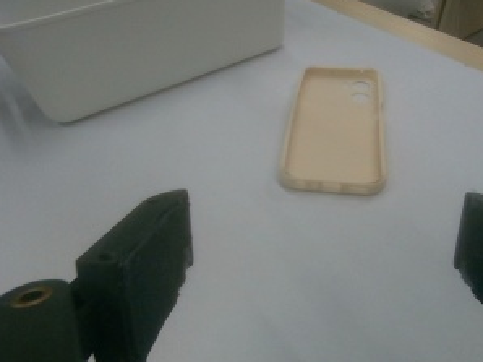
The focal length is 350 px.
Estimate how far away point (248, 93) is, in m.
0.359
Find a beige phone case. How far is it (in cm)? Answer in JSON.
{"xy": [333, 153], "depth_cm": 29.5}
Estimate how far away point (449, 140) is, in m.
0.304
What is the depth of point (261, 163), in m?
0.289
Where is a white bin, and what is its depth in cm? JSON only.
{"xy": [98, 47], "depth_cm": 29.9}
